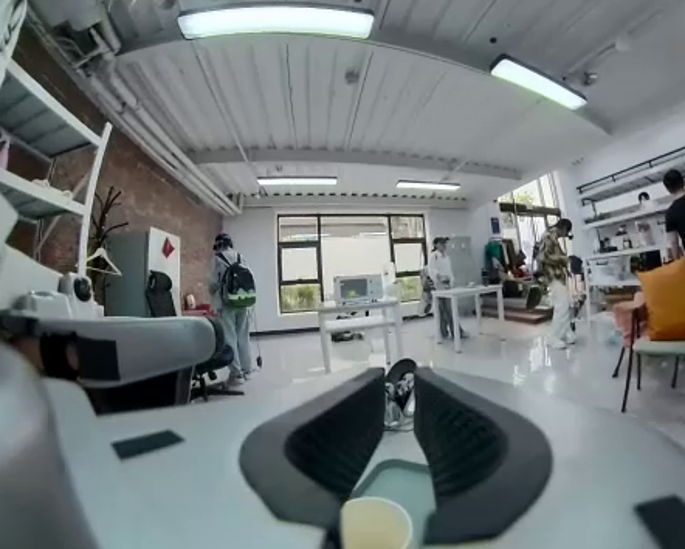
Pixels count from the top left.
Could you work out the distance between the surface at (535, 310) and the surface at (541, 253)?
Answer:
1.93 metres.
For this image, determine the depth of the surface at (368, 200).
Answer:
5.04 metres.
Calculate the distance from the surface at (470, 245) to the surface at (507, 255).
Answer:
1.13 metres.
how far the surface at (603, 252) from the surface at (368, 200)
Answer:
4.50 metres.
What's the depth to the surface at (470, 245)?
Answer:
4.99 metres.
